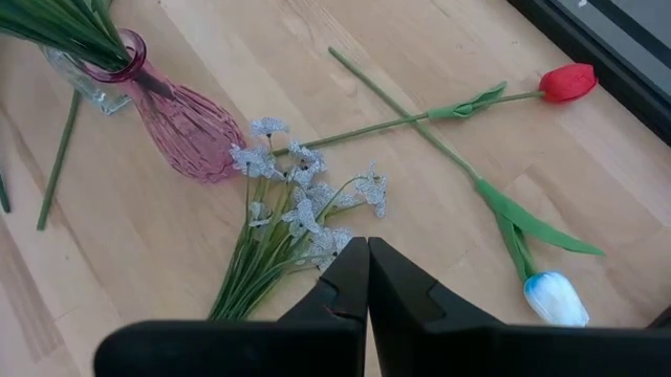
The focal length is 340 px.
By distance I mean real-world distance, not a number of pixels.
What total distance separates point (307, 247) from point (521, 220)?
18.1 cm

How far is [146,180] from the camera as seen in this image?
31.7 cm

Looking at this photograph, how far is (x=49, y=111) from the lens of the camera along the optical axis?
1.111ft

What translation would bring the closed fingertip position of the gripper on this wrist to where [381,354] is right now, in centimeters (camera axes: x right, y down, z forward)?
(0.1, 2.3, -2.3)

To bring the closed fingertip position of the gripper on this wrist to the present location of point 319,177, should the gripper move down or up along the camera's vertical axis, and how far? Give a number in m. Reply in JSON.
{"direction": "up", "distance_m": 0.031}

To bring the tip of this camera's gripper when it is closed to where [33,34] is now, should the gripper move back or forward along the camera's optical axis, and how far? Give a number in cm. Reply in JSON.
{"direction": "forward", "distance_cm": 3.9}

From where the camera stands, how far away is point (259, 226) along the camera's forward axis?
27.9 centimetres

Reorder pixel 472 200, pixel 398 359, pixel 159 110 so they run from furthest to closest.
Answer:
1. pixel 472 200
2. pixel 159 110
3. pixel 398 359

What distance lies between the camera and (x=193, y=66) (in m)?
0.347

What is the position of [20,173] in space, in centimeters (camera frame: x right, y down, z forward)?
(-30.5, -1.7, 32.2)

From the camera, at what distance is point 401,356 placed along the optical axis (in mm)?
70

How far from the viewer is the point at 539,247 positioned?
0.293 meters

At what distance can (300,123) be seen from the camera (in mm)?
328

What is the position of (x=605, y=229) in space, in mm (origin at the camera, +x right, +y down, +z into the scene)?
(237, 35, 295)

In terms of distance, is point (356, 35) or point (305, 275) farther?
point (356, 35)

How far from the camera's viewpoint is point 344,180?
312 mm

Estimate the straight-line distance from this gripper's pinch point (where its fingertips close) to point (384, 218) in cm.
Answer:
19.5

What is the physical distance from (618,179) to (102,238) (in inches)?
18.64

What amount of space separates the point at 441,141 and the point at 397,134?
4.2 cm

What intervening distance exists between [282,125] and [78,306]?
236 millimetres

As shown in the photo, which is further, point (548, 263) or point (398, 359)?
point (548, 263)

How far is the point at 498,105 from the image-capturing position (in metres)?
0.327

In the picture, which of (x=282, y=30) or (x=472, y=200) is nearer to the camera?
(x=472, y=200)

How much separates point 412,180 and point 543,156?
12.6 centimetres

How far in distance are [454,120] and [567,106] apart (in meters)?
0.111

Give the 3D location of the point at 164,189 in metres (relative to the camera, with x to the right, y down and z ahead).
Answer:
(-0.162, -0.001, 0.315)

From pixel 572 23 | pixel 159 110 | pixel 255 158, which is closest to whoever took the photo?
pixel 159 110
